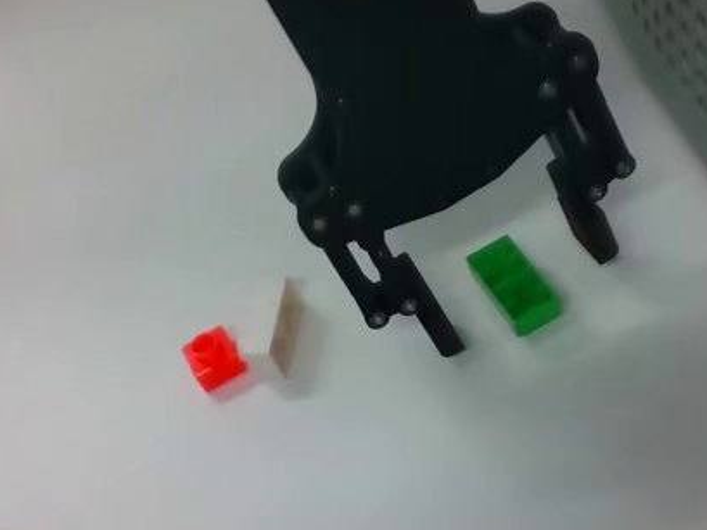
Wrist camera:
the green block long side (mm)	32
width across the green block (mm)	16
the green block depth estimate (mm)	320
